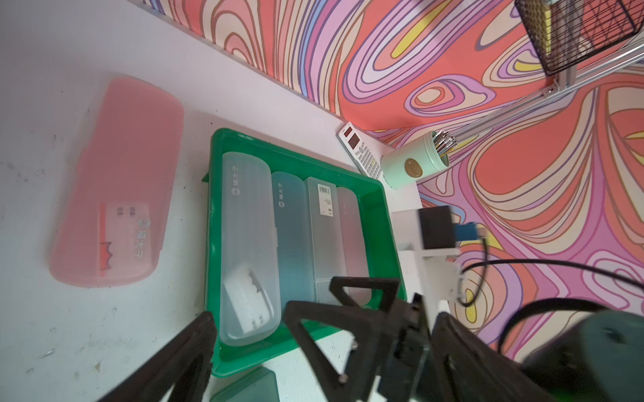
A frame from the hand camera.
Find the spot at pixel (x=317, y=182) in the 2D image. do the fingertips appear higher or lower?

The fingertips are lower in the 2D image.

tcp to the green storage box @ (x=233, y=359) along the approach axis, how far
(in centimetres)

Estimated 6.4 centimetres.

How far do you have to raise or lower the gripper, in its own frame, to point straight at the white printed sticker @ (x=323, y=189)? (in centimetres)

Move the gripper 8.8 centimetres down.

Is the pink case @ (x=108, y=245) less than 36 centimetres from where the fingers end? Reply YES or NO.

YES

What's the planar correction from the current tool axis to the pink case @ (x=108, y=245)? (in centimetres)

The sideways and vertical offset from the gripper's axis to the pink case @ (x=108, y=245) is 19.7 centimetres to the left and 4.2 centimetres down.

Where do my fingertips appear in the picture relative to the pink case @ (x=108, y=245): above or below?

In the picture, the fingertips are below the pink case @ (x=108, y=245).

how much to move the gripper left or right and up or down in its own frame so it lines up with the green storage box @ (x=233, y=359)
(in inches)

Shift 3.3 inches to the left and 5.4 inches down.

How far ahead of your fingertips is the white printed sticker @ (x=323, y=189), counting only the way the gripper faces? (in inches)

That'd be 12.5 inches.

